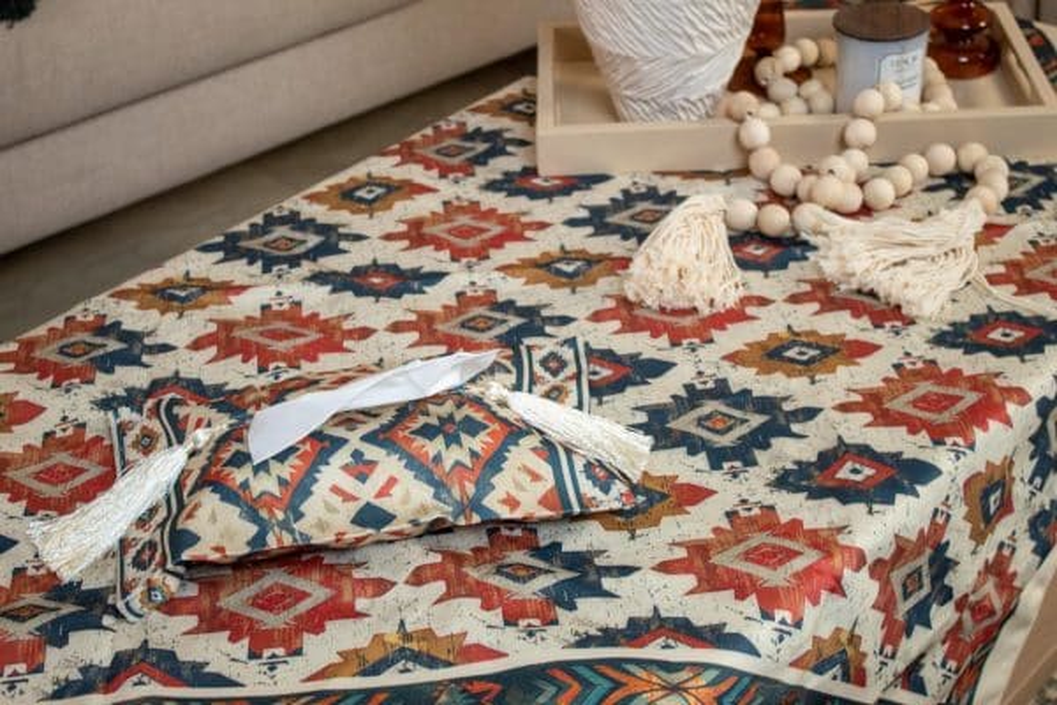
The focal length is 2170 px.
<question>How long is the white tassel at 902,256 from one end to the other? Measure in centimeters.</question>
<answer>12 cm</answer>
<question>The tassel on fabric corner at 111,510 length? Measure in centimeters.</question>
<answer>13 cm</answer>
<question>Determine whether the tassel on fabric corner at 111,510 or the white tassel at 902,256 is closer to the camera.</question>
<answer>the tassel on fabric corner</answer>
